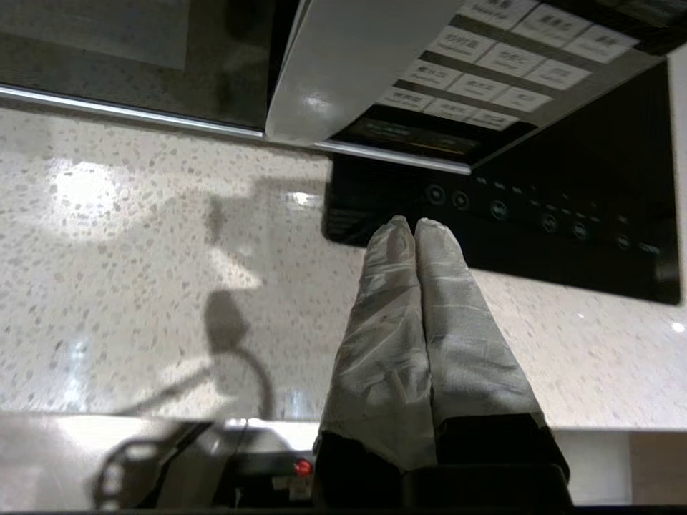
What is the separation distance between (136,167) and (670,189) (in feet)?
1.433

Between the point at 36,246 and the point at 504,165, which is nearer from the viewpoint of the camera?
the point at 36,246

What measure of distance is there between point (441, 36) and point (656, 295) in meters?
0.332

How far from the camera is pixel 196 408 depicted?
23.5 centimetres

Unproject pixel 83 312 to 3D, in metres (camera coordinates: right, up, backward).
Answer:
(-0.122, -0.026, -0.223)

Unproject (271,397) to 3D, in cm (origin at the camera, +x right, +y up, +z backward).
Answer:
(-3.8, -7.5, -24.9)

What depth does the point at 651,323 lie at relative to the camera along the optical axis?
0.368 m

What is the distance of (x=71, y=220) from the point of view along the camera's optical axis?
228 mm

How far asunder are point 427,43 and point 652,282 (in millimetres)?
330

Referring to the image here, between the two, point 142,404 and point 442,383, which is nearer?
point 442,383

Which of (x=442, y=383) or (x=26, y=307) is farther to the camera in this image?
(x=26, y=307)

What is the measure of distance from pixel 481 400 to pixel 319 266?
0.196 m

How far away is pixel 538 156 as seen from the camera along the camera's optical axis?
1.147 ft

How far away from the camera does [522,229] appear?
1.083 feet

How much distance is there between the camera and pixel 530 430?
0.075 metres

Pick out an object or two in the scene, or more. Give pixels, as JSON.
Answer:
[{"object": "flat black glass hob", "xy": [552, 215]}]

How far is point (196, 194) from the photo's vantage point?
0.254 metres

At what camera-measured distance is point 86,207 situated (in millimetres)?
232
